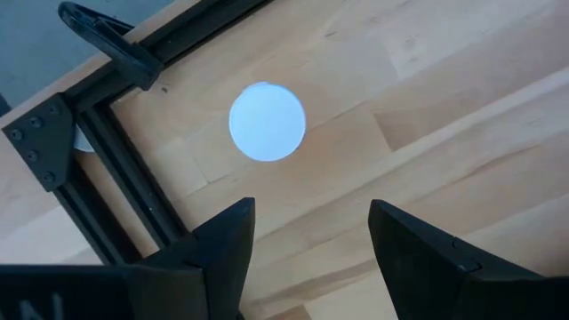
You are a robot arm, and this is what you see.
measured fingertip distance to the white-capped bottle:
3.0 inches.
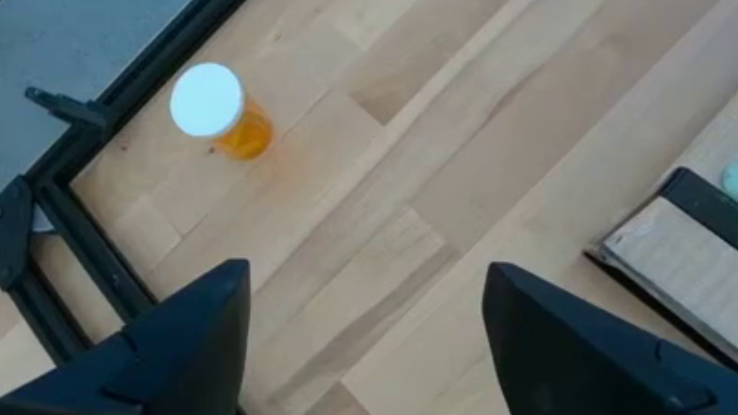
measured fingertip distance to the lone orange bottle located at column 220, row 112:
10.0 inches.
